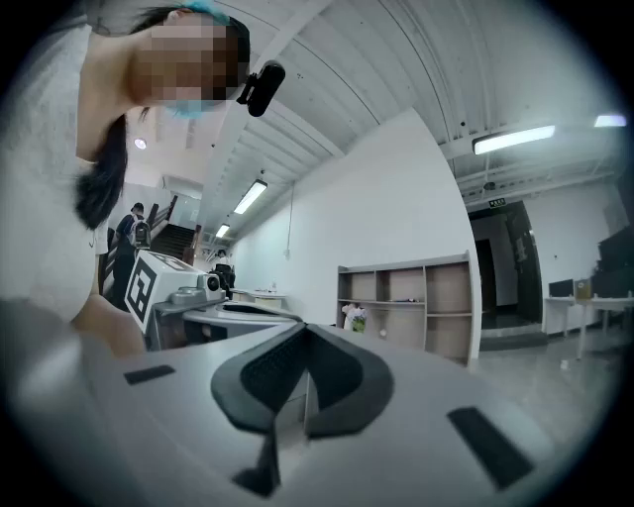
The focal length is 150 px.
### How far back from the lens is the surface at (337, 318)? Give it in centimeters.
About 106.7 cm from the camera.

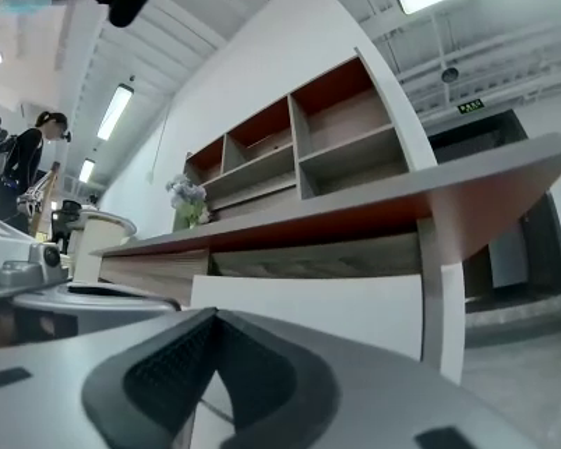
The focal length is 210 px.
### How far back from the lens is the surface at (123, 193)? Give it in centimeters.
About 225.7 cm from the camera.

